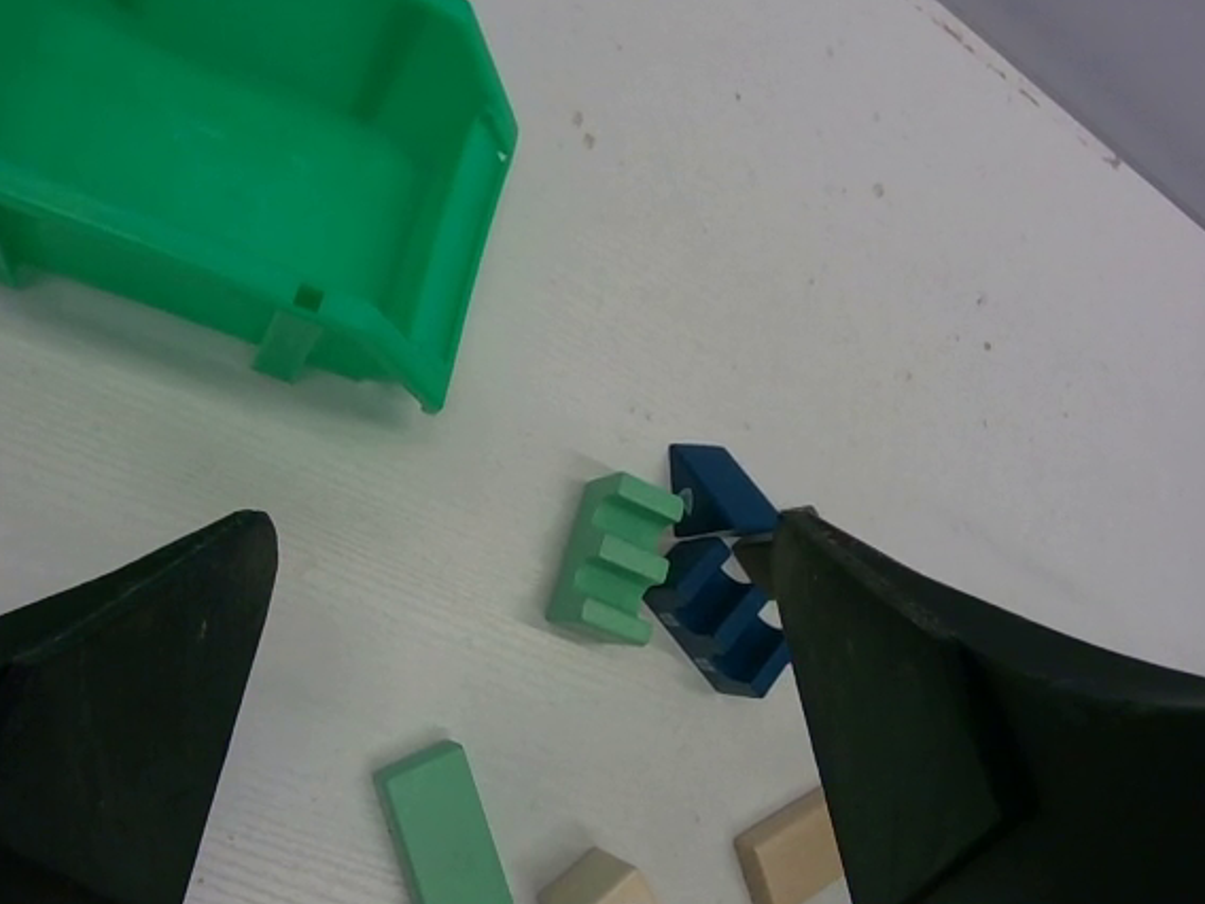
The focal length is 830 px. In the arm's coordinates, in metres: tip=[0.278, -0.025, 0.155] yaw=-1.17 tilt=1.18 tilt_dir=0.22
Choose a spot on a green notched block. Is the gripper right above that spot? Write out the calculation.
Green notched block: pixel (431, 803)
Spot straight below the gripper: (343, 625)
Offset right in the image: about 0.032 m
Offset up in the image: about -0.058 m
Image right, in the arm's axes = (cos(yaw), sin(yaw)) = (cos(-1.17), sin(-1.17)) = (0.390, -0.921)
Image up, in the arm's axes = (-sin(yaw), cos(yaw)) = (0.921, 0.390)
Move = offset right * image right + offset up * image up = 0.032 * (0.390, -0.921) + (-0.058) * (0.921, 0.390) = (-0.041, -0.052) m
Goal = tip + move = (0.278, -0.025) + (-0.041, -0.052) = (0.237, -0.077) m
Length of the move = sqrt((-0.041)^2 + (-0.052)^2) = 0.066 m
Lined up (within 0.02 m)? 0.066 >= 0.02, so no
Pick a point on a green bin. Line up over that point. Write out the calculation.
Green bin: pixel (238, 124)
Spot straight below the gripper: (343, 625)
Offset right in the image: about -0.057 m
Offset up in the image: about 0.179 m
Image right, in the arm's axes = (cos(yaw), sin(yaw)) = (cos(-1.17), sin(-1.17)) = (0.390, -0.921)
Image up, in the arm's axes = (-sin(yaw), cos(yaw)) = (0.921, 0.390)
Move = offset right * image right + offset up * image up = -0.057 * (0.390, -0.921) + 0.179 * (0.921, 0.390) = (0.143, 0.122) m
Goal = tip + move = (0.278, -0.025) + (0.143, 0.122) = (0.421, 0.097) m
Length of the move = sqrt(0.143^2 + 0.122^2) = 0.188 m
Lined up to begin with (within 0.02 m)? 0.188 >= 0.02, so no
